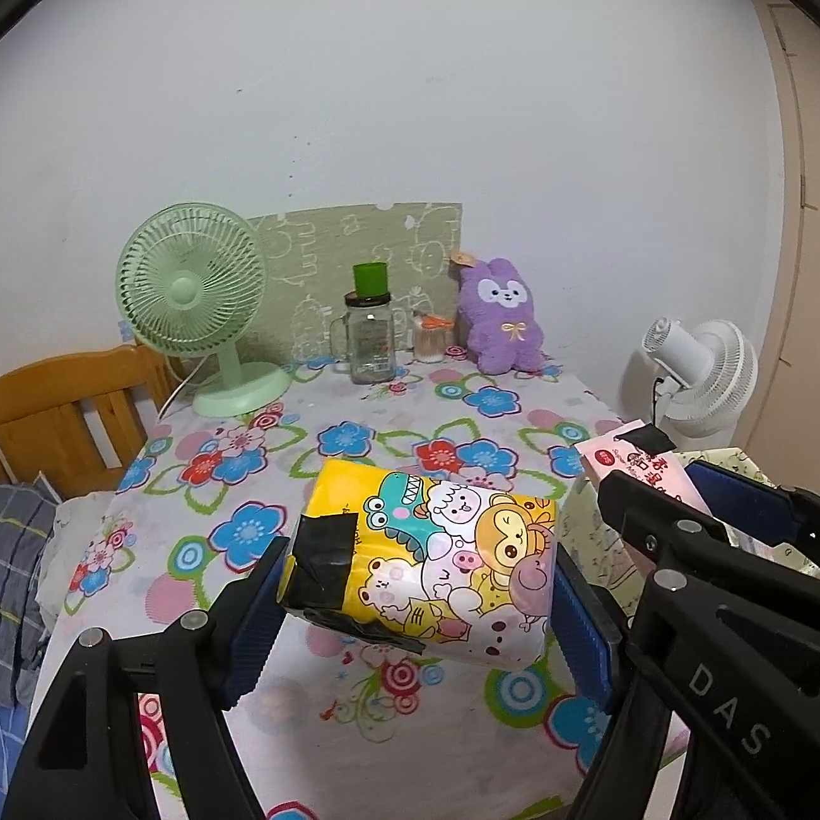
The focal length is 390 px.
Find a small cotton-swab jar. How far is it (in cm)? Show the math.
Location: (433, 338)
Edges: (413, 336), (452, 338)
Span in the image = sqrt((452 - 413)**2 + (338 - 336)**2) = 39 px
Physical span ~ 7.0 cm
Distance from the camera = focal length * physical span / span in the image = 390 * 7.0 / 39 = 70.0 cm
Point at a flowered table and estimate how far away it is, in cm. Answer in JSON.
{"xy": [347, 443], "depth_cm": 47.4}
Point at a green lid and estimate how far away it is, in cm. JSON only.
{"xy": [371, 280], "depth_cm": 53.0}
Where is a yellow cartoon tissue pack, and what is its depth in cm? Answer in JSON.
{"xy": [430, 561], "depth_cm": 9.9}
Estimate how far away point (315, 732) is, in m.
0.197
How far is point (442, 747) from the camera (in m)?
0.189
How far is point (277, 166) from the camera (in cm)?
50.4
